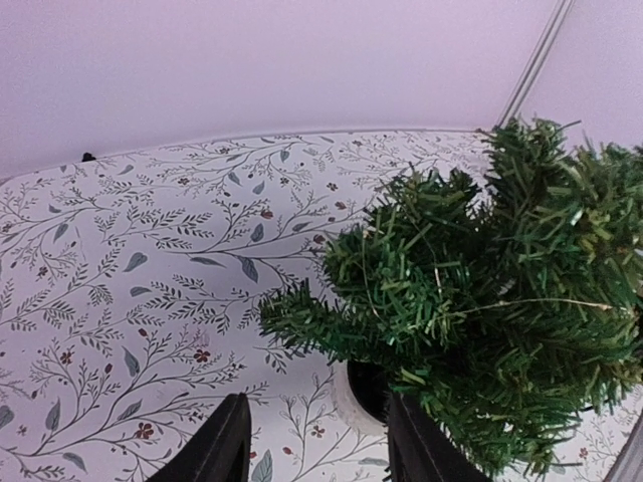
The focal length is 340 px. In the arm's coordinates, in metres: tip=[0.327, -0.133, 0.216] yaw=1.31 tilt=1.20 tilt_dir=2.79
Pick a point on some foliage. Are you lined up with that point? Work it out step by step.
Foliage: at (492, 300)
Going straight down, the gripper lands at: (262, 462)
Offset right in the image ≈ 0.089 m
Offset up in the image ≈ 0.055 m
Image right, in the arm's axes = (cos(yaw), sin(yaw)) = (cos(1.31), sin(1.31)) = (0.258, 0.966)
Image up, in the arm's axes = (-sin(yaw), cos(yaw)) = (-0.966, 0.258)
Move = offset right × image right + offset up × image up = 0.089 × (0.258, 0.966) + 0.055 × (-0.966, 0.258) = (-0.030, 0.100) m
New position = tip + move = (0.327, -0.133) + (-0.030, 0.100) = (0.297, -0.033) m
Length of the move = √((-0.030)² + 0.100²) = 0.104 m
Lined up (within 0.02 m)? 0.104 ≥ 0.02, so no
